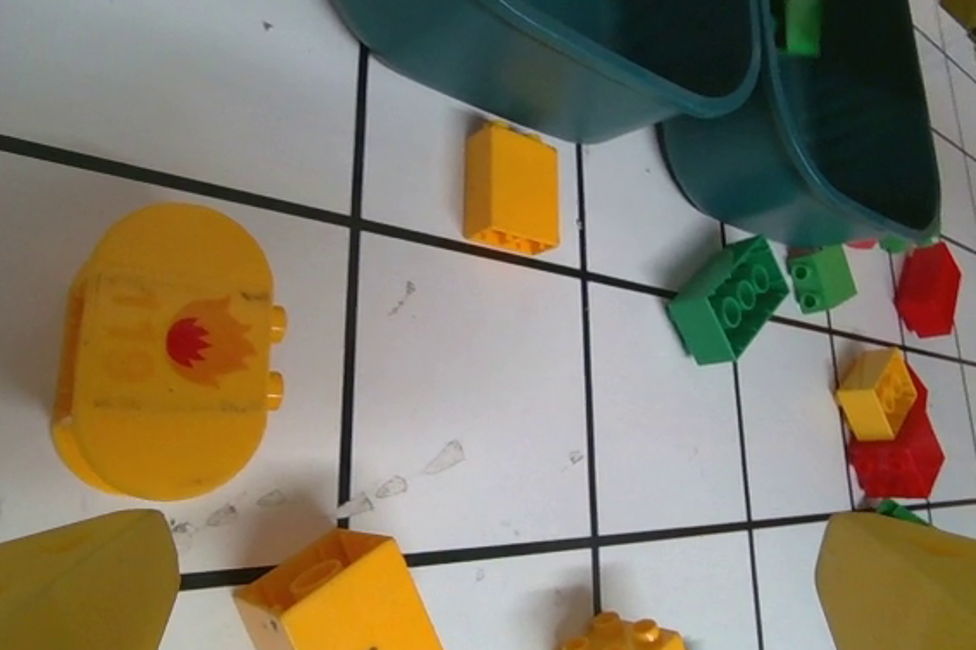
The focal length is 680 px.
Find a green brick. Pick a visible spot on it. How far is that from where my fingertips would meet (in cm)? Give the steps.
Where the fingertips would meet: pixel (496, 545), depth ≈ 9.4 cm
Green brick: pixel (821, 275), depth ≈ 36.2 cm
Ahead = object depth - fingertip depth = 36.2 - 9.4 = 26.8 cm
Right of the fingertips ≈ 17.7 cm
Down from the fingertips ≈ -4.6 cm
Distance = sqrt(ahead^2 + right^2 + down^2) = sqrt(26.8^2 + 17.7^2 + (-4.6)^2) = 32.4 cm
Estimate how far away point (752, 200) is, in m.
0.299
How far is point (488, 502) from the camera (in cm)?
22.1
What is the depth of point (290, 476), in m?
0.183
